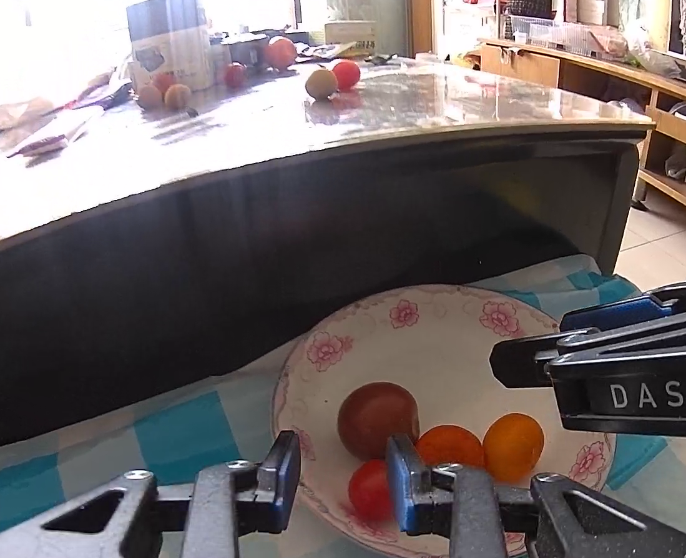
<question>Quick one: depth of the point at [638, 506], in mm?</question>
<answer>around 193 mm</answer>
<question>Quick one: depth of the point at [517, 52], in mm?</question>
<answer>around 1492 mm</answer>
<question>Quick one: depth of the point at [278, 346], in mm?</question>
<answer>around 295 mm</answer>
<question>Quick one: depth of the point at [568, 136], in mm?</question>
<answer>around 284 mm</answer>
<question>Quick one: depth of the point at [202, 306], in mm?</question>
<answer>around 254 mm</answer>
